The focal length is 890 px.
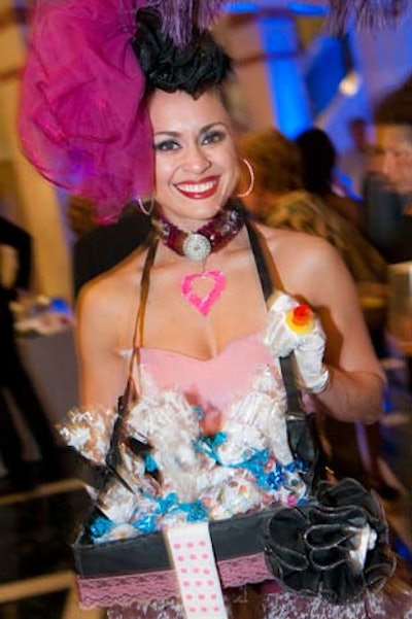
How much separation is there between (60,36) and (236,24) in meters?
5.42

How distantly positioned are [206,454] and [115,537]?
166mm

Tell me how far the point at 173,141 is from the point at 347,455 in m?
1.41

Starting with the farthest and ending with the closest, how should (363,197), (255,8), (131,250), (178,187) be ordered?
(255,8)
(363,197)
(131,250)
(178,187)

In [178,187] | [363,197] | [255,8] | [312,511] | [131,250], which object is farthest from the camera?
[255,8]

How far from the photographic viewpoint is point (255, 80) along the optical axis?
6.59 metres

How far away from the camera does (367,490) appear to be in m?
1.12

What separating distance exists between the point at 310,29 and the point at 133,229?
16.5 ft

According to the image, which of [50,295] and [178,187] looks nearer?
[178,187]

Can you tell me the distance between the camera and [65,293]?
629 cm

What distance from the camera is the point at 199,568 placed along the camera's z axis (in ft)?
3.62

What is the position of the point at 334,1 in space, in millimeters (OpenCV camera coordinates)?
(184, -441, 1270)

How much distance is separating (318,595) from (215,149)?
66 cm

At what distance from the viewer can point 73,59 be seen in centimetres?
123

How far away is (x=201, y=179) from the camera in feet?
4.33

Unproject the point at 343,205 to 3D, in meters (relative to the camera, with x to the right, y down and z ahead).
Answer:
(0.46, -0.35, 2.98)

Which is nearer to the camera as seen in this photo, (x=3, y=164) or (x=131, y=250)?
(x=131, y=250)

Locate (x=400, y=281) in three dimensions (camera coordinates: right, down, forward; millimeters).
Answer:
(415, -60, 1897)

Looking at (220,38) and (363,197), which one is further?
(363,197)

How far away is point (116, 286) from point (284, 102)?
5.62 meters

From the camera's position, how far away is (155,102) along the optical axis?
1324 millimetres

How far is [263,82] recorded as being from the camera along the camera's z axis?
261 inches

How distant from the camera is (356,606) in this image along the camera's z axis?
1227mm
